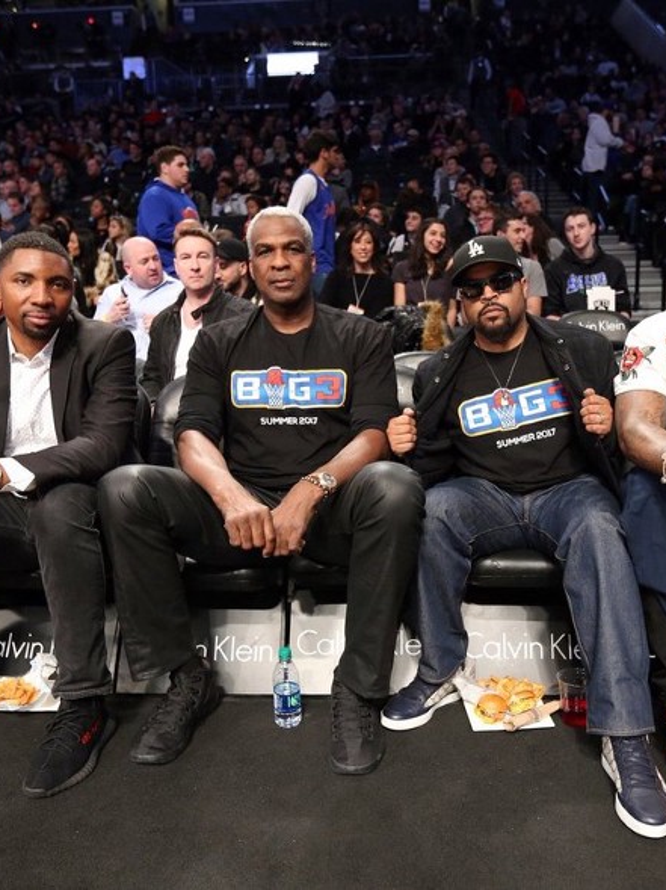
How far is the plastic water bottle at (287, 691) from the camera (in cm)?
262.9
